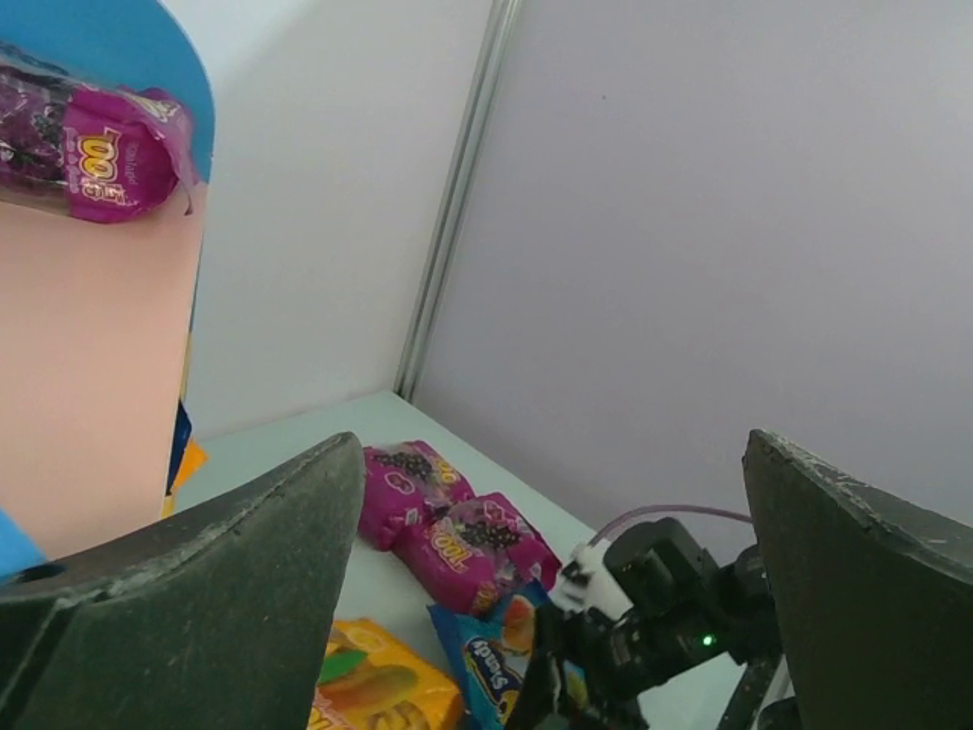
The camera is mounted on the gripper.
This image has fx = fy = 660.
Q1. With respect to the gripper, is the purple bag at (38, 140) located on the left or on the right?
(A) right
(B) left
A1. B

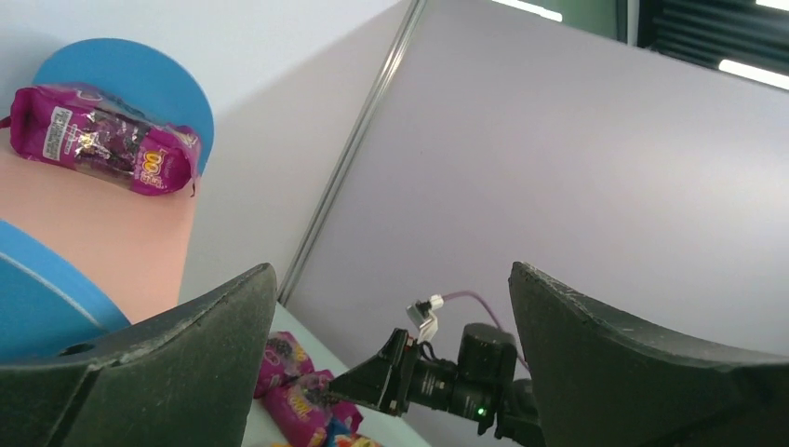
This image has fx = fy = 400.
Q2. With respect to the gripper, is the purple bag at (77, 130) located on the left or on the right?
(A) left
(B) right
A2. A

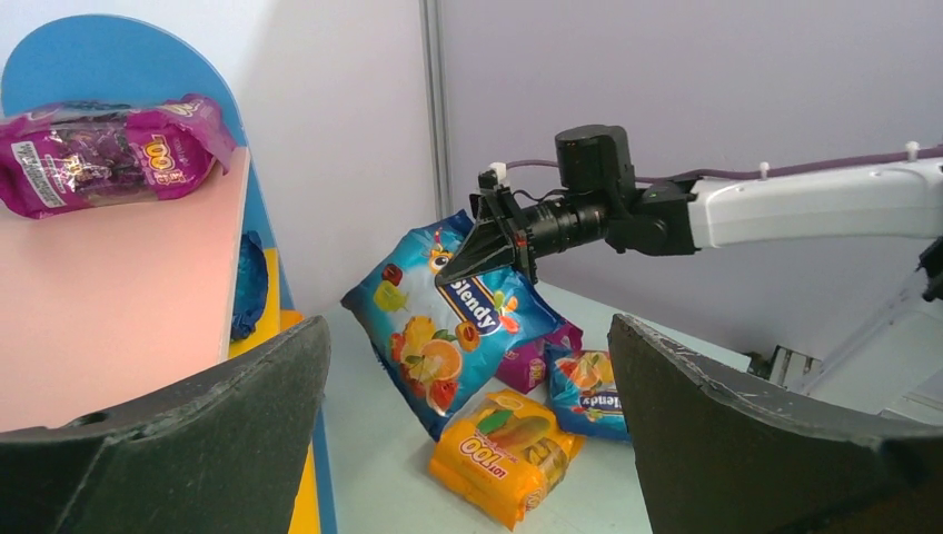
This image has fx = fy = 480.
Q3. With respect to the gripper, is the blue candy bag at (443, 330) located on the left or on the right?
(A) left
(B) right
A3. A

